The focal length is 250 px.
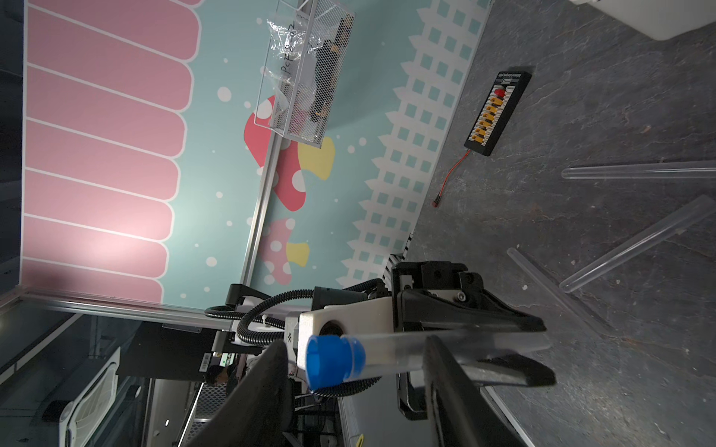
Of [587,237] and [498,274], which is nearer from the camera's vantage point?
[587,237]

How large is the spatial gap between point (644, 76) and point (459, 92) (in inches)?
17.82

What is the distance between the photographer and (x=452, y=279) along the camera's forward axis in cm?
19.6

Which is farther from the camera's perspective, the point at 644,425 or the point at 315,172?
the point at 315,172

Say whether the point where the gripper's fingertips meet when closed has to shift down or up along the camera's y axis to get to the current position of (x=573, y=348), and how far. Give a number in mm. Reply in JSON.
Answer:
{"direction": "down", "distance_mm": 97}

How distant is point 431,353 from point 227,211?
683 millimetres

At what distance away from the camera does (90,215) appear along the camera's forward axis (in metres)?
0.605

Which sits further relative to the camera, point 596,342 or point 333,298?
point 596,342

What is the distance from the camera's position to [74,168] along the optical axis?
575mm

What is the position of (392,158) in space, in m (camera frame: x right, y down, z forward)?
(0.116, -0.155, 0.720)

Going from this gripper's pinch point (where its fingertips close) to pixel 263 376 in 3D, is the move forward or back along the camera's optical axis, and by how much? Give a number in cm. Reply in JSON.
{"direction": "back", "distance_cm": 2.2}

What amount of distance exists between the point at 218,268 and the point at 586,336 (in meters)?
0.766

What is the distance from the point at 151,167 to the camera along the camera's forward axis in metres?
0.605

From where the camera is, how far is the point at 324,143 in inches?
26.44

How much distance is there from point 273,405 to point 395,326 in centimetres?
11.2

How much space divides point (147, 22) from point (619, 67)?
32.79 inches

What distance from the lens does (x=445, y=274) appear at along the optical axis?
0.197m

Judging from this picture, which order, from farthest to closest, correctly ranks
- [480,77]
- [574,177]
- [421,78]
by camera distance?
[421,78] → [480,77] → [574,177]

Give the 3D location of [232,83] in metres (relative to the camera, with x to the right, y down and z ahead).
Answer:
(-0.284, -0.295, 0.593)

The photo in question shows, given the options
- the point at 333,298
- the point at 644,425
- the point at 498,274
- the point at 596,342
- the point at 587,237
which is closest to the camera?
the point at 333,298

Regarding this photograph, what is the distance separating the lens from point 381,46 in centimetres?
63.7

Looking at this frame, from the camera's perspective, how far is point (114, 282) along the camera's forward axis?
25.85 inches

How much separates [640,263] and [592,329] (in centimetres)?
8.4

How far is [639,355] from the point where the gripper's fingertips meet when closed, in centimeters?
33.1

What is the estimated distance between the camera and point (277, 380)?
0.269ft

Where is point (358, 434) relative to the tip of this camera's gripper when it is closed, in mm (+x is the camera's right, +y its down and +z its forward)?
(18, 562, 660)

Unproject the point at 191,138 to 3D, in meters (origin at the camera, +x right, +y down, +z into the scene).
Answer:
(-0.390, -0.176, 0.606)
